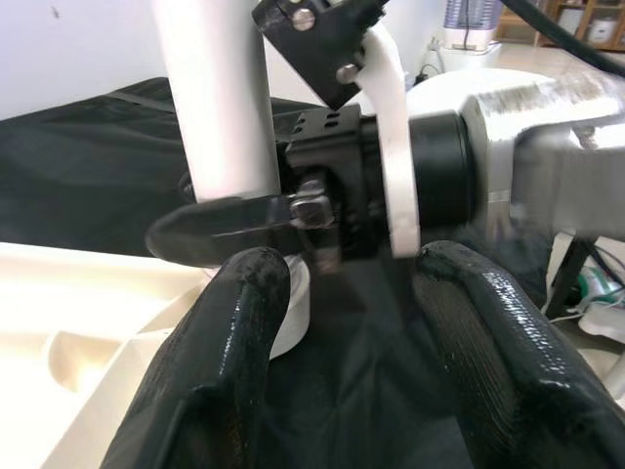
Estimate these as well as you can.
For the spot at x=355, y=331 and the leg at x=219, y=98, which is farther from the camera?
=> the spot at x=355, y=331
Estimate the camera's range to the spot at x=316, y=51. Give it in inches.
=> 4.4 in
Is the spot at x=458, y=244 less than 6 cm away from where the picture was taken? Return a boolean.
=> false
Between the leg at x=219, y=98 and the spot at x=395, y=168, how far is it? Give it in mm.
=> 65 mm
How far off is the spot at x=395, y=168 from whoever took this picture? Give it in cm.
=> 12.4 cm
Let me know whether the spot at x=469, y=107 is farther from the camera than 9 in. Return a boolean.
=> false
